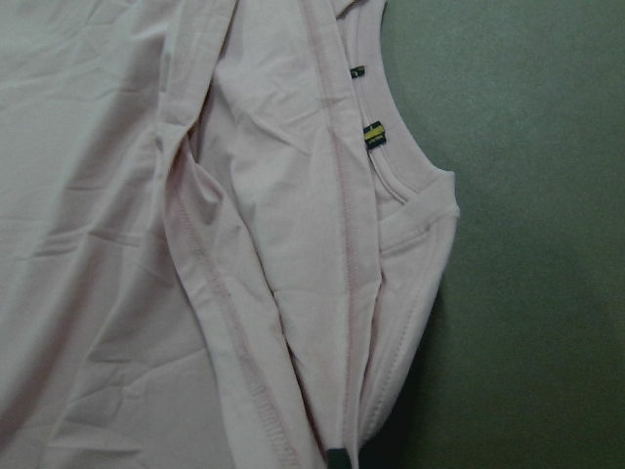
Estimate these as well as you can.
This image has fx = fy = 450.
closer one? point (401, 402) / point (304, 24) Point (401, 402)
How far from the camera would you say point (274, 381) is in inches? 8.0 inches
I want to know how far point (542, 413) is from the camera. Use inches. 8.0 inches
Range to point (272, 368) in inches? 8.1 inches
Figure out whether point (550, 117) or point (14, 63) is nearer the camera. Point (550, 117)
